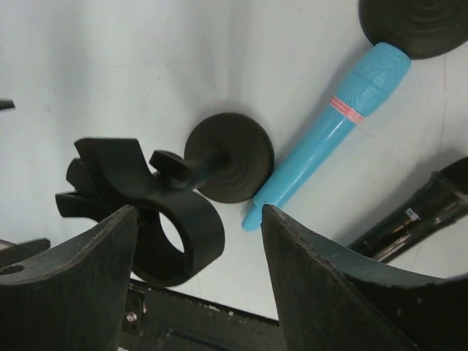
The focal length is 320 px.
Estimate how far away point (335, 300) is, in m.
0.071
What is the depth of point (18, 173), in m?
0.516
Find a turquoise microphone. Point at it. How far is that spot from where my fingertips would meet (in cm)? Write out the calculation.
Where the fingertips would meet: at (198, 213), depth ≈ 14.9 cm
Turquoise microphone: at (371, 82), depth ≈ 28.3 cm
Ahead = object depth - fingertip depth = 28.3 - 14.9 = 13.4 cm
Right of the fingertips ≈ 15.6 cm
Down from the fingertips ≈ -10.3 cm
Distance = √(ahead² + right² + down²) = √(13.4² + 15.6² + (-10.3)²) = 23.0 cm
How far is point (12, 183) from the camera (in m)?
0.524
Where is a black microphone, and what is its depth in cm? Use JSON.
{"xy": [467, 184], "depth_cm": 27.1}
